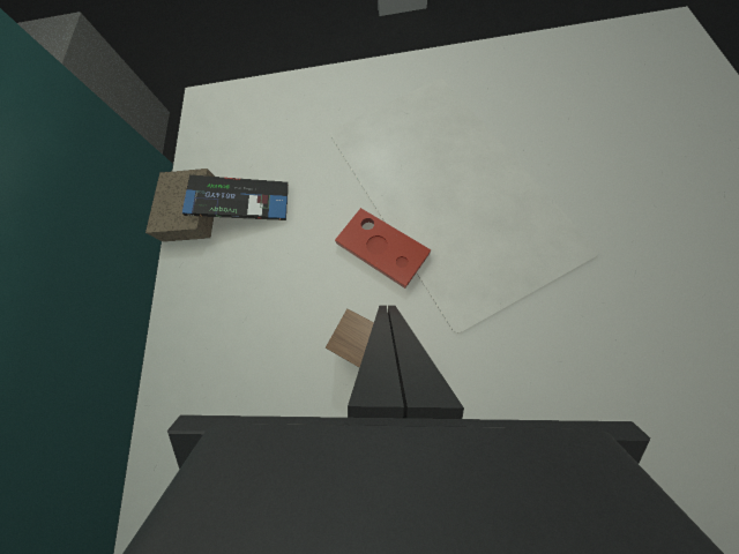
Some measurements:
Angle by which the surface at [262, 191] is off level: 15°
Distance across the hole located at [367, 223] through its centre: 19 millimetres
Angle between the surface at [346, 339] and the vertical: 90°
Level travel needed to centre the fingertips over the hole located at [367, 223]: 156 millimetres
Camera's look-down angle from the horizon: 72°
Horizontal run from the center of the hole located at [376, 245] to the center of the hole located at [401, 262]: 42 millimetres
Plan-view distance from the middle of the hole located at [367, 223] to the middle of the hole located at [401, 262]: 74 millimetres
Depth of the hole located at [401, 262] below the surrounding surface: 3 millimetres
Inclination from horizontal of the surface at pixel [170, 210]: 0°
